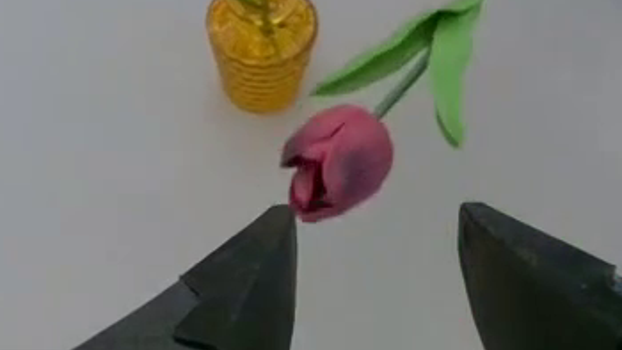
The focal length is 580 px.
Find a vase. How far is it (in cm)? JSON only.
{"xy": [260, 43], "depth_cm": 36.7}
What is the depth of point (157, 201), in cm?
38.8
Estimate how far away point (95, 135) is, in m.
0.405
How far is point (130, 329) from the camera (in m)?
0.062
